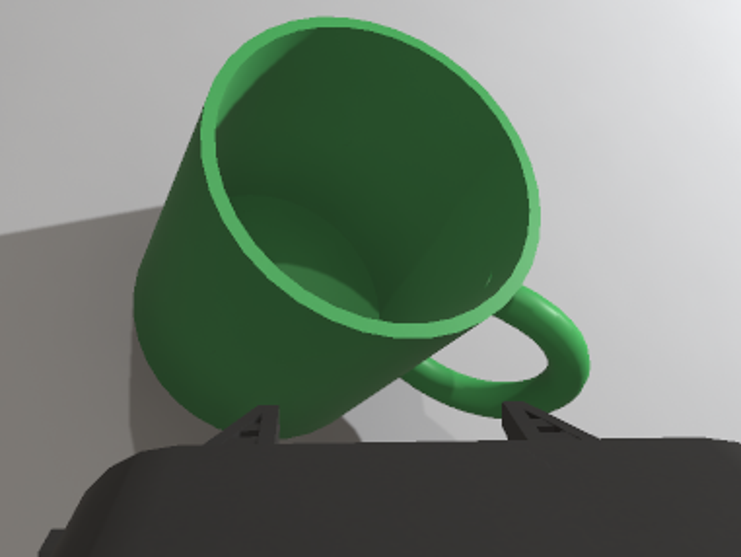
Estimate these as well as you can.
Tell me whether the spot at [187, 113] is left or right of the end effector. Should be left.
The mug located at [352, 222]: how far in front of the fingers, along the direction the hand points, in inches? Still 4.4 inches.
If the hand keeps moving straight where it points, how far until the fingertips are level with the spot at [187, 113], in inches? About 5.2 inches.
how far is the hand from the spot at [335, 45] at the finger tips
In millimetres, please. approx 92 millimetres
